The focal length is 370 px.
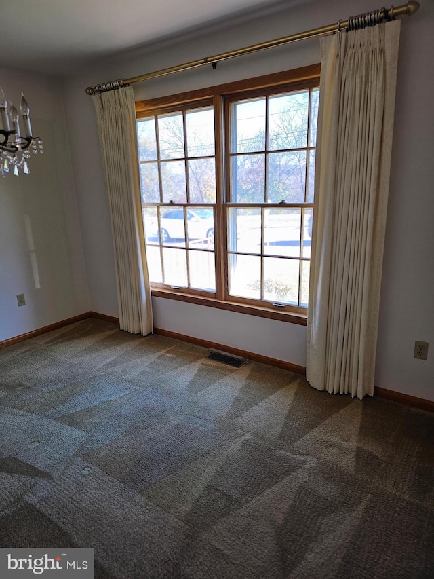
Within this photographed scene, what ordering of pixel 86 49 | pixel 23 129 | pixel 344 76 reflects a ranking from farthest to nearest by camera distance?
pixel 23 129
pixel 86 49
pixel 344 76

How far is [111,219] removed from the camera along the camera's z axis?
3529 millimetres

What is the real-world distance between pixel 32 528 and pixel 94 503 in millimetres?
264

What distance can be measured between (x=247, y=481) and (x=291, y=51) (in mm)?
2584

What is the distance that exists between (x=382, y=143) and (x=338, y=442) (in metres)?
1.73

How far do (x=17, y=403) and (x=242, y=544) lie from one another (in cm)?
186

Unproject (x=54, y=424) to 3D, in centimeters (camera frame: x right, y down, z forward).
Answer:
(-103, 86, 234)

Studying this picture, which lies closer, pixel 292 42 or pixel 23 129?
pixel 292 42

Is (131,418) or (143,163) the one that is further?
(143,163)

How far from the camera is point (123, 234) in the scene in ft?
11.4

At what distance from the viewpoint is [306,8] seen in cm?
226

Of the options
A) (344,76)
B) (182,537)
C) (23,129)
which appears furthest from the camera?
(23,129)

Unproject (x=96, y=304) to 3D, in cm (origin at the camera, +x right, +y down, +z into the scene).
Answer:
(-137, 17, 418)

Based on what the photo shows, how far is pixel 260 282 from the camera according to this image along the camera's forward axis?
2.98 m

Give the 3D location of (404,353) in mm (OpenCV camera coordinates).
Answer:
(1217, 414, 2383)

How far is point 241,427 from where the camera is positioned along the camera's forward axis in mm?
2254

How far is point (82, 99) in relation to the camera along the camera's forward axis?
352 centimetres

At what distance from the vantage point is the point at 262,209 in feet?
9.16

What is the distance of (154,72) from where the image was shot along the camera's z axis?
2.87 meters

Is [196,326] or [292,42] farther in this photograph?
[196,326]

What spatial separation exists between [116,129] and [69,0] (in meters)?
1.13

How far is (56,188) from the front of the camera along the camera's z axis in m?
3.74

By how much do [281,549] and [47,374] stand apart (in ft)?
7.33
